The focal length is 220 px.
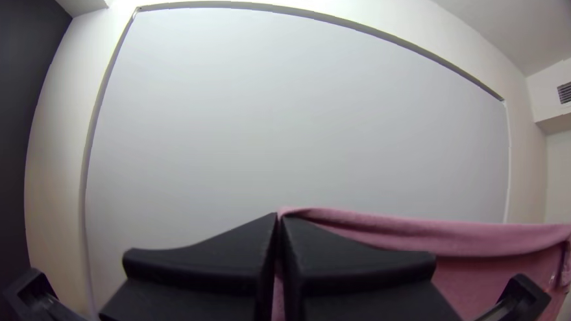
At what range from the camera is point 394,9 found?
574 mm

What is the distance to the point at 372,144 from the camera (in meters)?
0.53

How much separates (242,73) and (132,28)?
460 mm

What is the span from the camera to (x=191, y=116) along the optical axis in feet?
1.66

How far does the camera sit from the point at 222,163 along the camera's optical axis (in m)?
0.50

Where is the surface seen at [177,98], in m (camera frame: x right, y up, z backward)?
(-0.273, 0.157, -0.506)

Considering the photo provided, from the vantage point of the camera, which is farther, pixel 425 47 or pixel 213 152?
pixel 425 47

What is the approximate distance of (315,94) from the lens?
52.9 centimetres

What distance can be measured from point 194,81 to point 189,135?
142 mm

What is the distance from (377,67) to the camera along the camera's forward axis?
548mm

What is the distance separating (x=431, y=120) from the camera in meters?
0.55

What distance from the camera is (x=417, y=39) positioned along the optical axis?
1.865 ft

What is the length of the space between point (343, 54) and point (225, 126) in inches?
14.38

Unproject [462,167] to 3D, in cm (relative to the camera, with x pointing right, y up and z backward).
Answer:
(56.4, -2.2, -54.5)

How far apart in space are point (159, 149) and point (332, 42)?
537 millimetres

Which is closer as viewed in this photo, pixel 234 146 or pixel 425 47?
pixel 234 146

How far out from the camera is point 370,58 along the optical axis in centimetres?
54.9

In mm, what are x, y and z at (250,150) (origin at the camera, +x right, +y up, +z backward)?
(-79, 22, -509)

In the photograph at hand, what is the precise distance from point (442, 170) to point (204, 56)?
73.8 cm

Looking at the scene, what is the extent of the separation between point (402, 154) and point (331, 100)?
234 millimetres

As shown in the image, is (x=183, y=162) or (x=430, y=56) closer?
(x=183, y=162)
